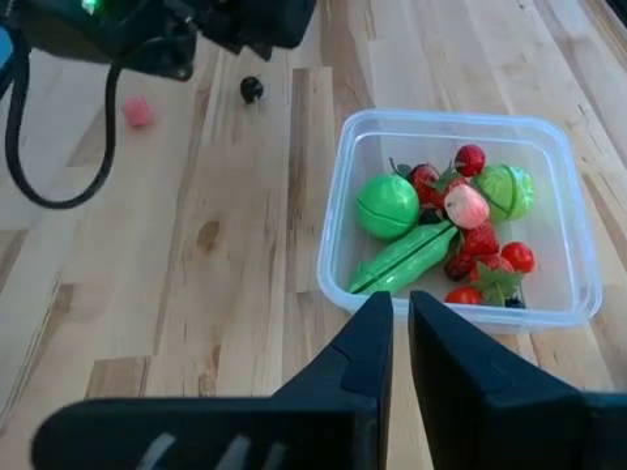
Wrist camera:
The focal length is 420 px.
Prompt: In this picture, how far from the camera is the green round fruit at 385,201 in inches? Answer in JSON.
Response: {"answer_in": 14.2}

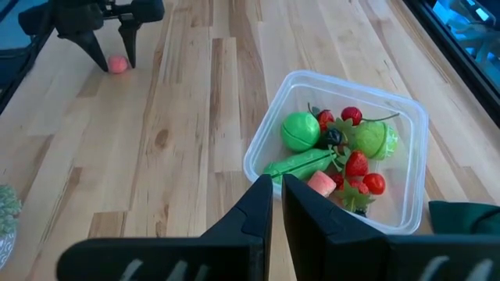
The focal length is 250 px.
Prompt: In this picture, how far from the camera is the green round fruit at 301,125 in inches? Answer in JSON.
Response: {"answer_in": 13.5}

